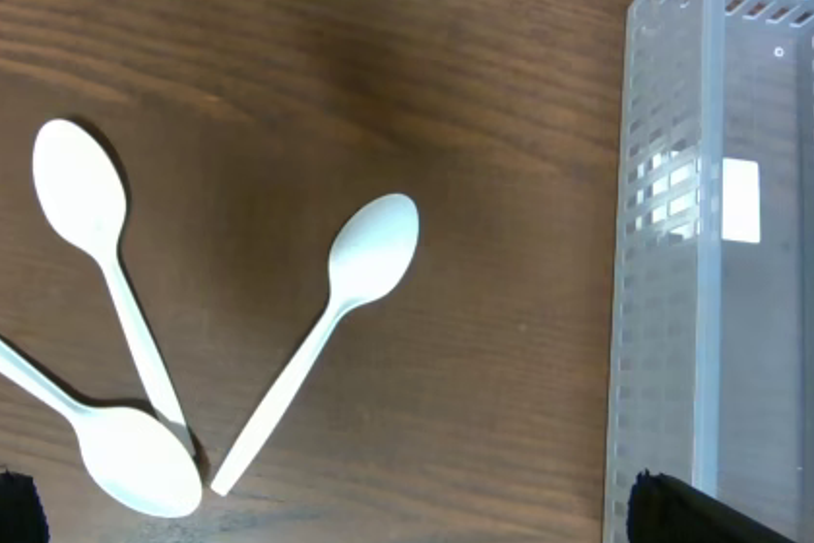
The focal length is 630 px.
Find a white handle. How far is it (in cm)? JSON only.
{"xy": [266, 417], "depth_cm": 29.8}
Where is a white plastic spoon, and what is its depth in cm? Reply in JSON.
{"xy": [376, 239], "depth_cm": 31.2}
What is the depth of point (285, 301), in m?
0.307
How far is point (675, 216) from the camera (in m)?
0.268
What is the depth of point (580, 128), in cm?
33.4
